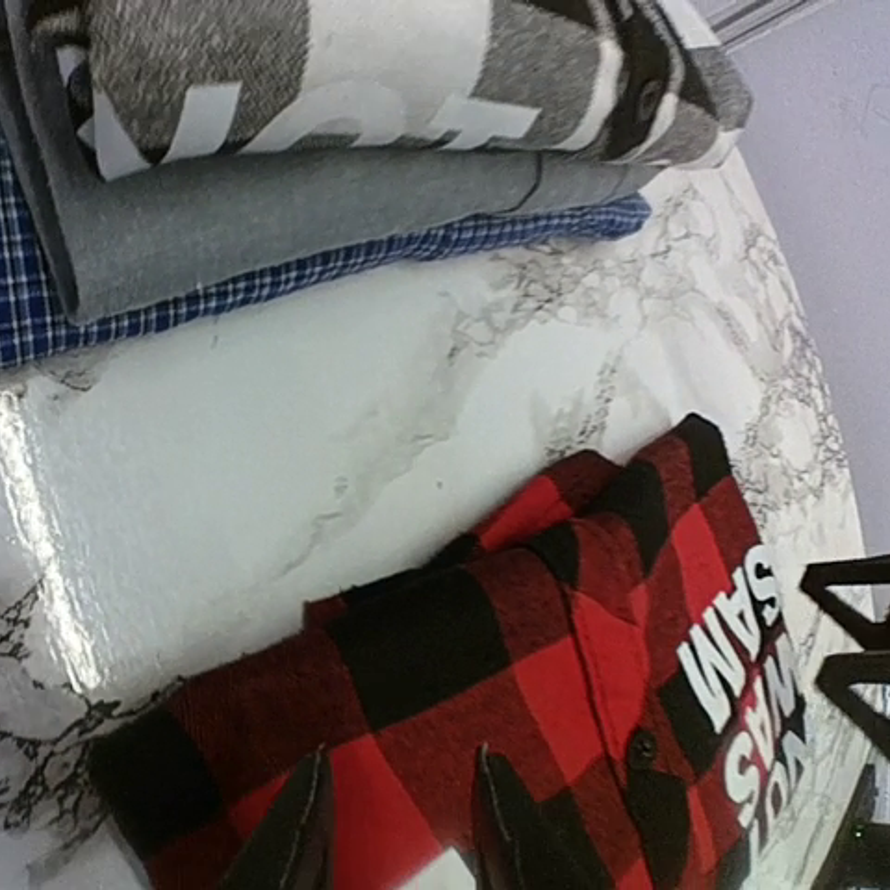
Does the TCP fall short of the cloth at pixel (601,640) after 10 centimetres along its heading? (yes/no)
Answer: no
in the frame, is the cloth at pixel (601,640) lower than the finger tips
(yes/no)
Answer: No.
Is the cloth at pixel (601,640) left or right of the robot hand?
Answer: The cloth at pixel (601,640) lies to the gripper's right.
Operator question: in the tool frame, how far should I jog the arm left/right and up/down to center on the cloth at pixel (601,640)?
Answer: The in-plane displacement from the gripper axis to the cloth at pixel (601,640) amounts to 5.3 centimetres to the right and 2.3 centimetres down.
